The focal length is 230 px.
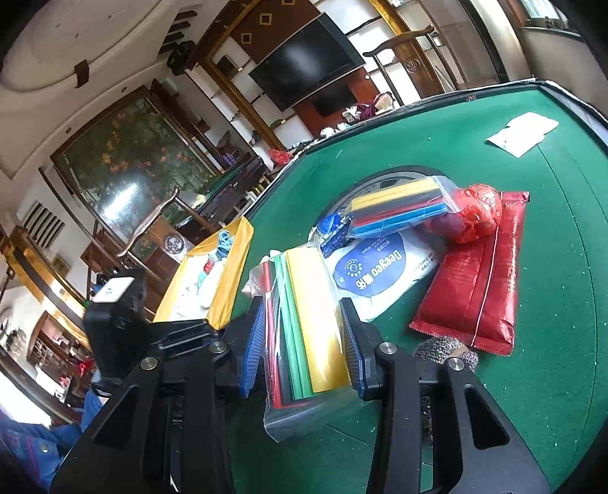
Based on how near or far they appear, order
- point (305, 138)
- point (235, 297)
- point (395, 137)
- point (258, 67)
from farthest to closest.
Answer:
point (305, 138) > point (258, 67) > point (395, 137) > point (235, 297)

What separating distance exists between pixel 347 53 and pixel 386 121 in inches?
73.22

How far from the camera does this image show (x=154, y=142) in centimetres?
272.5

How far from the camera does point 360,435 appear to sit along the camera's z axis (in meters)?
0.132

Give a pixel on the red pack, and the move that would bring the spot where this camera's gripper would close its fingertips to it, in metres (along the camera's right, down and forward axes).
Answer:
(479, 274), offset (0.135, -0.017, 0.010)

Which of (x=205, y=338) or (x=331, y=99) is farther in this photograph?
(x=331, y=99)

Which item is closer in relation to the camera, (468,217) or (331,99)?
(468,217)

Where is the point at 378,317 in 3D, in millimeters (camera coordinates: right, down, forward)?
(72, 65, 203)

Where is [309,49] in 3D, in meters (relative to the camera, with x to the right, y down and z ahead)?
(0.090, -2.013, 1.738)

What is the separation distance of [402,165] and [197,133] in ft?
12.519

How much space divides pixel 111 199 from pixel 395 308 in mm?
3415

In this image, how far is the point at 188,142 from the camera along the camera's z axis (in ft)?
10.209

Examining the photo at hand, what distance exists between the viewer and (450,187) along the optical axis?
6.28 inches

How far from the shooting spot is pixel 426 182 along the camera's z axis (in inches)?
6.87

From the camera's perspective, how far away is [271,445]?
0.161m

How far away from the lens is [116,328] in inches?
4.83

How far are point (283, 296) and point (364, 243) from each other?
4.36 inches

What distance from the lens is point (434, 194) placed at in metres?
0.160
